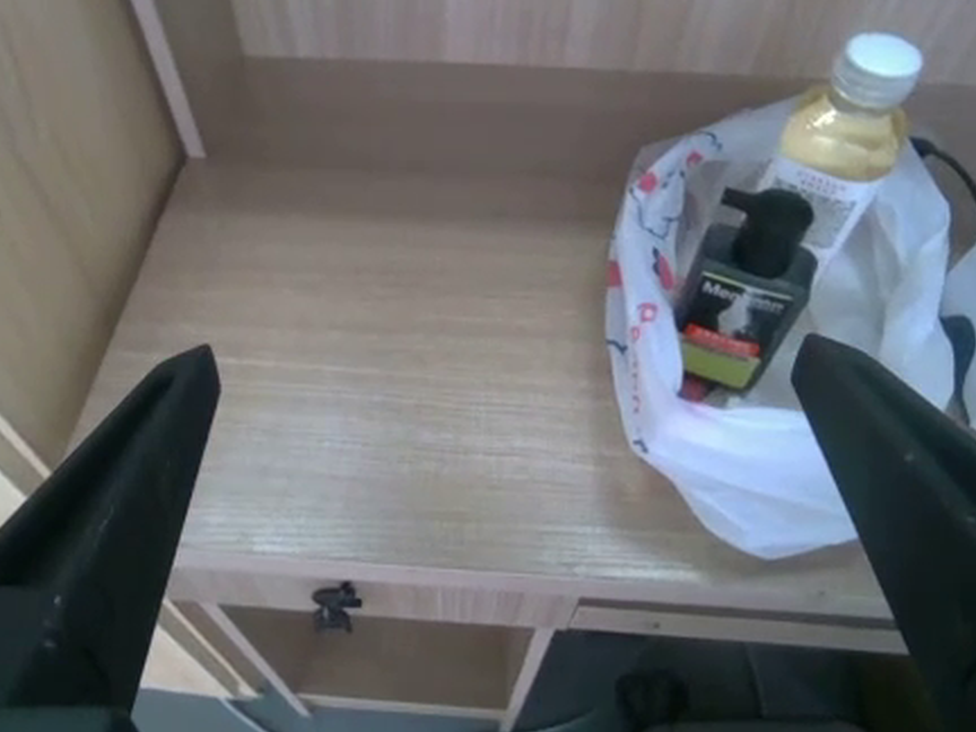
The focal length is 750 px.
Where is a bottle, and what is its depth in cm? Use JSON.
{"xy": [746, 281], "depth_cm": 40.7}
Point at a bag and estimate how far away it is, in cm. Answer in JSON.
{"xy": [737, 452], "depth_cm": 36.8}
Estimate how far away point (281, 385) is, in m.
0.481
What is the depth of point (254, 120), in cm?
63.0
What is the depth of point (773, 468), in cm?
37.0
